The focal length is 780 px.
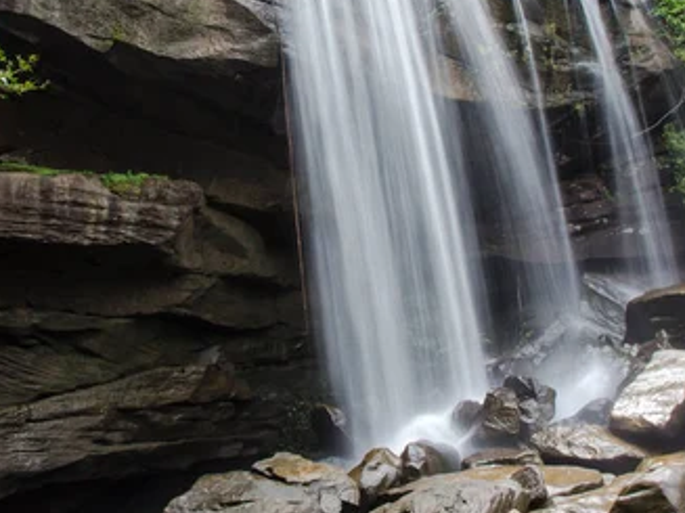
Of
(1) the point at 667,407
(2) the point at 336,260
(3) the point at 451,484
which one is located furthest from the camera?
(2) the point at 336,260

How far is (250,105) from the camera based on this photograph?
11.9 metres

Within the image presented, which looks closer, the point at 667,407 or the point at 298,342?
the point at 667,407

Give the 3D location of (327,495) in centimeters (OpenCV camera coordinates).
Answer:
(-16, 259, 869)

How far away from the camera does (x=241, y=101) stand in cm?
1174

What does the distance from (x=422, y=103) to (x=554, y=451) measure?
653 cm

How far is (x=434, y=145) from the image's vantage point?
545 inches

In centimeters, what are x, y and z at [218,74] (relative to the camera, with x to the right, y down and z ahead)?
(-179, -264, 1109)

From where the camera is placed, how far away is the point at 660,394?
9590 millimetres

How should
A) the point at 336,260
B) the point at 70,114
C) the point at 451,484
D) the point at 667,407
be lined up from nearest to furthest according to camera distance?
the point at 451,484 < the point at 667,407 < the point at 70,114 < the point at 336,260

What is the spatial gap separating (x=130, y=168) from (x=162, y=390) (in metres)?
3.44

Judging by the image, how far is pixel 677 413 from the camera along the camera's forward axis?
30.4ft

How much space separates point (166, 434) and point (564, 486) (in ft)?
17.4

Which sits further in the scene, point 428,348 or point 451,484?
point 428,348

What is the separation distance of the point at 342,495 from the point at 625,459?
3240mm

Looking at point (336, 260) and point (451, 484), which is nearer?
point (451, 484)

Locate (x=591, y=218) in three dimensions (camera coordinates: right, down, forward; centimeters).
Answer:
(535, -82, 1677)

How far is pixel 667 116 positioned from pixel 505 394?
29.5 ft

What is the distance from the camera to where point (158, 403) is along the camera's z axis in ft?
34.7

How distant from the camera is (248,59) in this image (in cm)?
1110

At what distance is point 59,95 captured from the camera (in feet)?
36.5

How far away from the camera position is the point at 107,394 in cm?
1016

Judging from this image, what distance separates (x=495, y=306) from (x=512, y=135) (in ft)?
11.7
